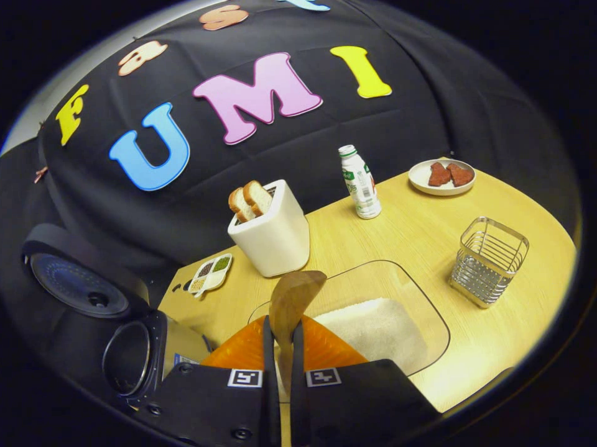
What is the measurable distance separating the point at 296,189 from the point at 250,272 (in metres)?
0.356

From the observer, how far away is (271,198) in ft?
1.488

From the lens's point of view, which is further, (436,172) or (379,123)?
(379,123)

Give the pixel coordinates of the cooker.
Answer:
(130, 357)

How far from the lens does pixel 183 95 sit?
44.4 cm

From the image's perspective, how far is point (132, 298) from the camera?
0.617 feet

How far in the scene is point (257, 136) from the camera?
57.0 cm

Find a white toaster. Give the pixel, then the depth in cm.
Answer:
[270, 230], 37.5 cm

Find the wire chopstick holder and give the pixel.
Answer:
(489, 261)

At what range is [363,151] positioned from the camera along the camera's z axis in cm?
64.3

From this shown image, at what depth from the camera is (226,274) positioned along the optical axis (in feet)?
1.760

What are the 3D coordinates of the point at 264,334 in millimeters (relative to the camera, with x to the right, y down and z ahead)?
(-19, 77, 102)

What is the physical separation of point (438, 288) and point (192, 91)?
861 millimetres

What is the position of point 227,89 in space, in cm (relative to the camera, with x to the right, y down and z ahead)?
(-21.4, -49.9, 47.0)

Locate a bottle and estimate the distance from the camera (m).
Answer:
(359, 184), 0.427 m

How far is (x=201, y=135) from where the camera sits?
53.1 cm

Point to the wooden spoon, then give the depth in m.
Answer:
(295, 297), 0.102 m

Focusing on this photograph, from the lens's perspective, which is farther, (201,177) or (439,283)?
(201,177)

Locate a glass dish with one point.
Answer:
[430, 310]

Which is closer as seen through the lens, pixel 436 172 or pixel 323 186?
pixel 436 172

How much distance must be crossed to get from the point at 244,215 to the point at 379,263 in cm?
29.1

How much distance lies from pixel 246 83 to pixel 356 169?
480 mm

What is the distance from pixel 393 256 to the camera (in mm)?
352
